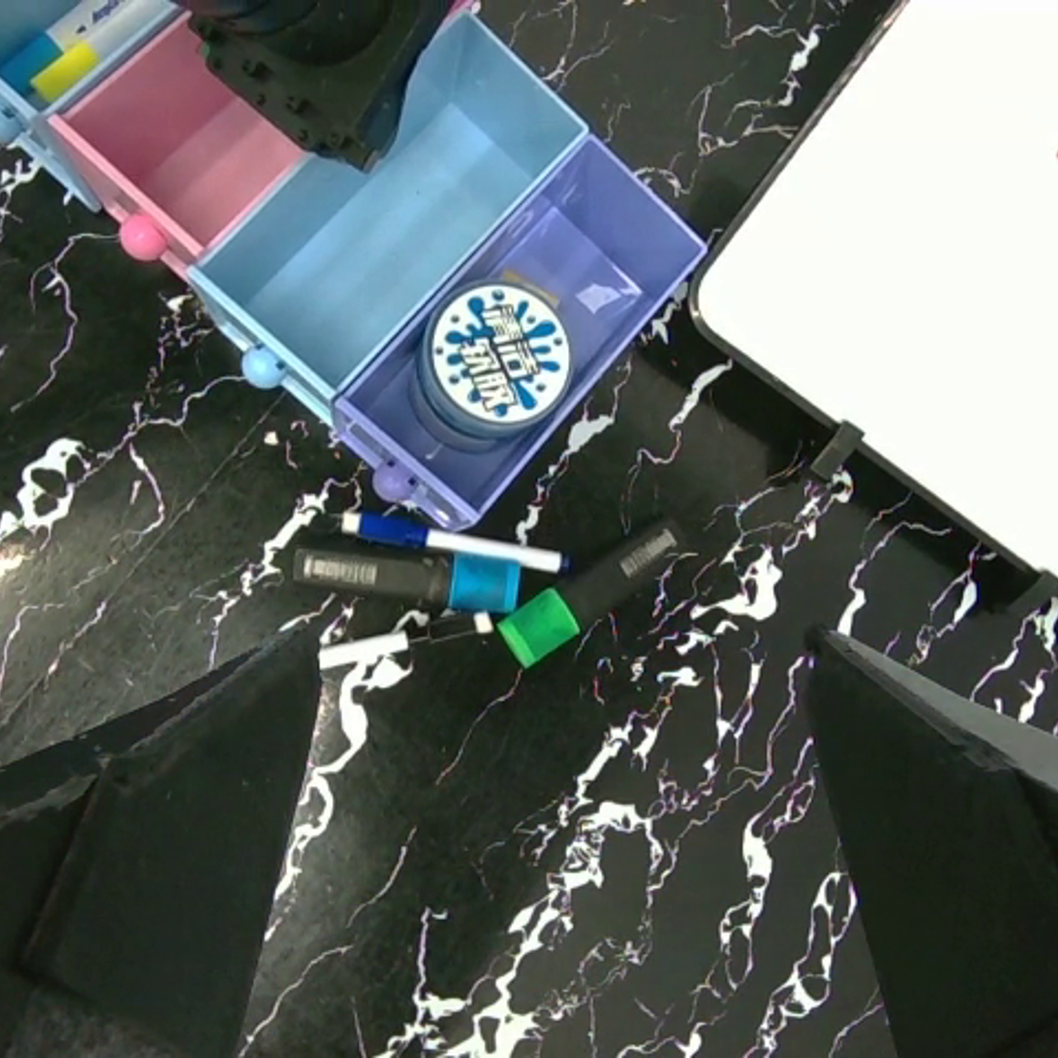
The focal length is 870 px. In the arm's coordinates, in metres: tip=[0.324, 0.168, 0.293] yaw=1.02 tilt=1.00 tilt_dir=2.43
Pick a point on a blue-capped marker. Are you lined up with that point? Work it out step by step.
Blue-capped marker: at (466, 583)
Going straight down, the gripper lands at: (426, 643)
Gap right in the image ≈ 0.017 m
Gap up in the image ≈ 0.028 m
Image right, in the arm's axes = (cos(yaw), sin(yaw)) = (cos(1.02), sin(1.02)) = (0.523, 0.852)
Image up, in the arm's axes = (-sin(yaw), cos(yaw)) = (-0.852, 0.523)
Move = gap right * image right + gap up * image up = 0.017 * (0.523, 0.852) + 0.028 * (-0.852, 0.523) = (-0.015, 0.029) m
New position = tip + move = (0.324, 0.168) + (-0.015, 0.029) = (0.309, 0.197) m
Distance to move = sqrt((-0.015)^2 + 0.029^2) = 0.033 m
Lined up (within 0.02 m)? 0.033 >= 0.02, so no
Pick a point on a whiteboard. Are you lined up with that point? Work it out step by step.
Whiteboard: at (946, 270)
Going straight down, the gripper lands at: (426, 643)
Gap right in the image ≈ 0.236 m
Gap up in the image ≈ 0.174 m
Image right, in the arm's axes = (cos(yaw), sin(yaw)) = (cos(1.02), sin(1.02)) = (0.523, 0.852)
Image up, in the arm's axes = (-sin(yaw), cos(yaw)) = (-0.852, 0.523)
Move = gap right * image right + gap up * image up = 0.236 * (0.523, 0.852) + 0.174 * (-0.852, 0.523) = (-0.025, 0.292) m
New position = tip + move = (0.324, 0.168) + (-0.025, 0.292) = (0.299, 0.460) m
Distance to move = sqrt((-0.025)^2 + 0.292^2) = 0.293 m
Lined up (within 0.02 m)? 0.293 >= 0.02, so no
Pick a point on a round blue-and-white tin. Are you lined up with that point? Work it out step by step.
Round blue-and-white tin: at (497, 353)
Going straight down, the gripper lands at: (426, 643)
Gap right in the image ≈ 0.022 m
Gap up in the image ≈ 0.120 m
Image right, in the arm's axes = (cos(yaw), sin(yaw)) = (cos(1.02), sin(1.02)) = (0.523, 0.852)
Image up, in the arm's axes = (-sin(yaw), cos(yaw)) = (-0.852, 0.523)
Move = gap right * image right + gap up * image up = 0.022 * (0.523, 0.852) + 0.120 * (-0.852, 0.523) = (-0.091, 0.082) m
New position = tip + move = (0.324, 0.168) + (-0.091, 0.082) = (0.233, 0.250) m
Distance to move = sqrt((-0.091)^2 + 0.082^2) = 0.122 m
Lined up (within 0.02 m)? 0.122 >= 0.02, so no
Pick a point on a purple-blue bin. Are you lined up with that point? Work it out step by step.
Purple-blue bin: at (598, 243)
Going straight down, the gripper lands at: (426, 643)
Gap right in the image ≈ 0.084 m
Gap up in the image ≈ 0.203 m
Image right, in the arm's axes = (cos(yaw), sin(yaw)) = (cos(1.02), sin(1.02)) = (0.523, 0.852)
Image up, in the arm's axes = (-sin(yaw), cos(yaw)) = (-0.852, 0.523)
Move = gap right * image right + gap up * image up = 0.084 * (0.523, 0.852) + 0.203 * (-0.852, 0.523) = (-0.129, 0.178) m
New position = tip + move = (0.324, 0.168) + (-0.129, 0.178) = (0.195, 0.346) m
Distance to move = sqrt((-0.129)^2 + 0.178^2) = 0.220 m
Lined up (within 0.02 m)? 0.220 >= 0.02, so no
